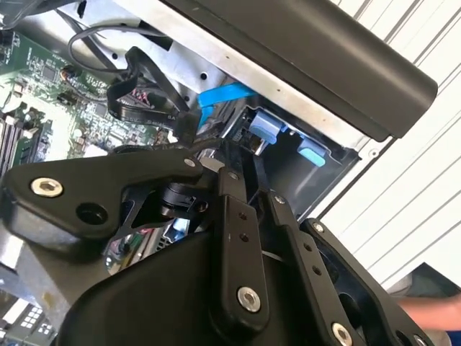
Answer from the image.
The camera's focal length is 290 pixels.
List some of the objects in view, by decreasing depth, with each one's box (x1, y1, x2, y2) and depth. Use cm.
black cable: [60, 71, 107, 105]; 29.3 cm
green circuit board: [0, 32, 158, 159]; 28.5 cm
black cable: [56, 10, 116, 69]; 27.7 cm
black cable: [68, 25, 165, 74]; 18.8 cm
black cable: [125, 47, 189, 112]; 18.3 cm
black ribbon cable: [107, 47, 189, 130]; 15.8 cm
blue plastic latch: [249, 110, 283, 144]; 15.8 cm
blue plastic latch: [297, 138, 327, 167]; 15.7 cm
blue plastic latch: [198, 82, 256, 128]; 14.7 cm

